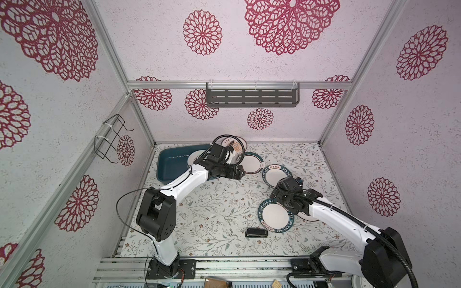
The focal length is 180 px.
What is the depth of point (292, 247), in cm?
81.4
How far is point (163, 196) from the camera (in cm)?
49.7
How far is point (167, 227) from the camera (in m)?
0.488
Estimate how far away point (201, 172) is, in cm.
60.5
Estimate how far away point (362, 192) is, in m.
0.920
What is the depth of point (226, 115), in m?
1.130
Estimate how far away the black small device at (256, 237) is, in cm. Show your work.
Edges: (246, 237), (267, 237)
True span ≈ 9.4 cm
Span in the image = 267 − 246 = 21 px
Distance from the camera = focal length × true span ÷ span in the image = 180 × 9.4 ÷ 21 = 80.6 cm
